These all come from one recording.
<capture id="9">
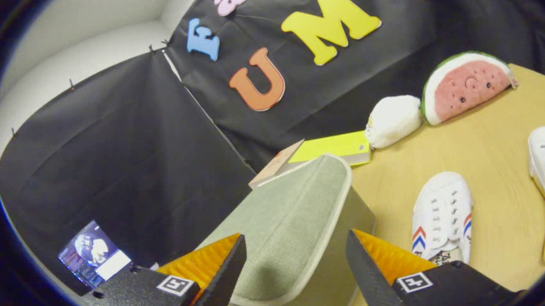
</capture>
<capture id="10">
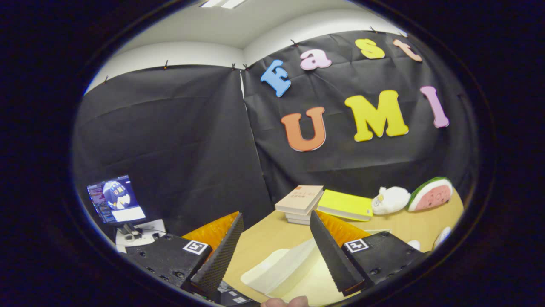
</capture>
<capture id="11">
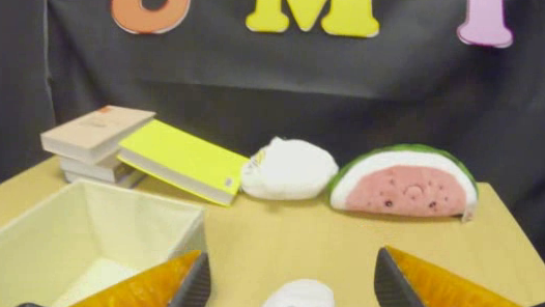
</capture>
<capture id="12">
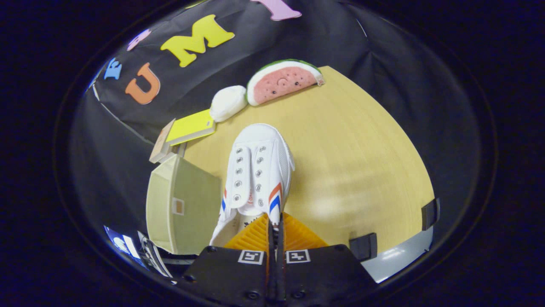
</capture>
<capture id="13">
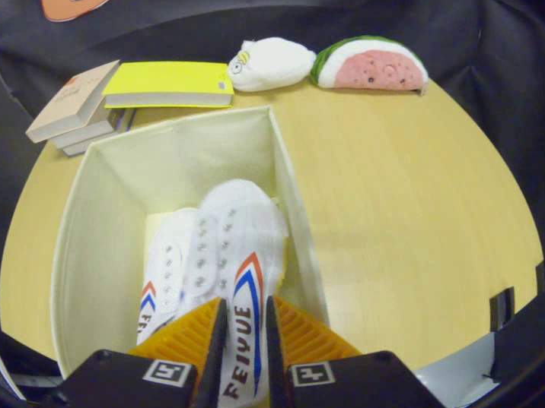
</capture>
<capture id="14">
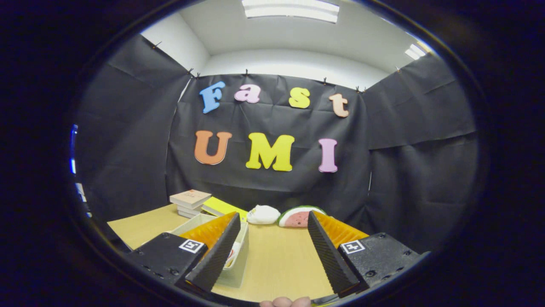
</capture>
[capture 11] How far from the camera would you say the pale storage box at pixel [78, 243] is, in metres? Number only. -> 0.402
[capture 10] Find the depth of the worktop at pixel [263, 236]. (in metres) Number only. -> 0.522
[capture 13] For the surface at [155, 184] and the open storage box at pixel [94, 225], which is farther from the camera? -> surface at [155, 184]
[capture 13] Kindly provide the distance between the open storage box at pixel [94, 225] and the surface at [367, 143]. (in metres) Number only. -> 0.428
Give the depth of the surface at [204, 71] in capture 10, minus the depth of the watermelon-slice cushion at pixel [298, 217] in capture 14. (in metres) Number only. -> 0.166
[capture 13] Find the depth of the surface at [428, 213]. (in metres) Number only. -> 0.322
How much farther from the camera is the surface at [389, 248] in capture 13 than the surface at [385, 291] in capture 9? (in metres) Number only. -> 0.238
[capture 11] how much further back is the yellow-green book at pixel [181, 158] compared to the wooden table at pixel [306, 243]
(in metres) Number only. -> 0.145
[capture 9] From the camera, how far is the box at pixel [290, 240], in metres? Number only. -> 0.163
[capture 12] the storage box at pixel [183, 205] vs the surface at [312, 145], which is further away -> surface at [312, 145]
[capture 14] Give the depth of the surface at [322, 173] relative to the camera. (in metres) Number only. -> 1.058
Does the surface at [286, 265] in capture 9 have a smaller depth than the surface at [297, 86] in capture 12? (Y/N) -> Y
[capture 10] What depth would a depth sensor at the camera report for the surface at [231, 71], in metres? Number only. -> 1.061
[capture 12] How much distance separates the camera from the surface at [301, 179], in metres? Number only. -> 0.301
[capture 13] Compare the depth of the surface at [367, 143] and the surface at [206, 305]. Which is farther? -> surface at [367, 143]
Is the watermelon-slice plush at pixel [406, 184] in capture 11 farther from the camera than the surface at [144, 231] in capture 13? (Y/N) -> Y
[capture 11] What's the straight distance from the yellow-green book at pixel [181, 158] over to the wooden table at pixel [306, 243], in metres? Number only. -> 0.324
